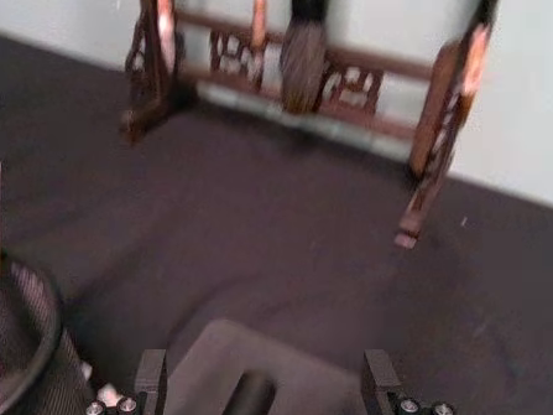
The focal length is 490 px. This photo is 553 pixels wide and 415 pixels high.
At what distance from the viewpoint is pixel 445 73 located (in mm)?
307

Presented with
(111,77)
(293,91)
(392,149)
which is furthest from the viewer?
(111,77)

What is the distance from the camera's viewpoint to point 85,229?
338 mm

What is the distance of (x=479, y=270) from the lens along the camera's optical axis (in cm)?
32.4

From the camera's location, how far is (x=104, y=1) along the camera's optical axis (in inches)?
19.98

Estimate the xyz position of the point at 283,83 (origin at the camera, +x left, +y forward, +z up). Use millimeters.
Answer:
(-5, 340, 86)

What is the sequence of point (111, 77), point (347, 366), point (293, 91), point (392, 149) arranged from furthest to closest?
point (111, 77) > point (392, 149) > point (293, 91) > point (347, 366)

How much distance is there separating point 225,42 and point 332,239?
0.175 m

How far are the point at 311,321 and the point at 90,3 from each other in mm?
433

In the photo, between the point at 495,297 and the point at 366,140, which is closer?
the point at 495,297

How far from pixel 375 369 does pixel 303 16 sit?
23.2 cm

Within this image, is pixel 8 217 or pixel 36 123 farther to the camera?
pixel 36 123

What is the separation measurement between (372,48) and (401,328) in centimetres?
21.7

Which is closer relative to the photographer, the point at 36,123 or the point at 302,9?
the point at 302,9

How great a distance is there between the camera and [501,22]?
1.085ft

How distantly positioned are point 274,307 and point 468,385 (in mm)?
112

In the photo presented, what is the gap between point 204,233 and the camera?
13.42 inches

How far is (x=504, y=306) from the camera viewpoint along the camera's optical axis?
301mm

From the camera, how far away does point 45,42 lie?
59.1 cm

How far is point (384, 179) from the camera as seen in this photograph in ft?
1.307

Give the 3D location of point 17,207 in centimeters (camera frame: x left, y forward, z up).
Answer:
(19.5, 35.3, 0.0)

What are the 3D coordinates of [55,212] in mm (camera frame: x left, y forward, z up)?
(164, 350, -4)

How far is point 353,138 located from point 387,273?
6.18 inches
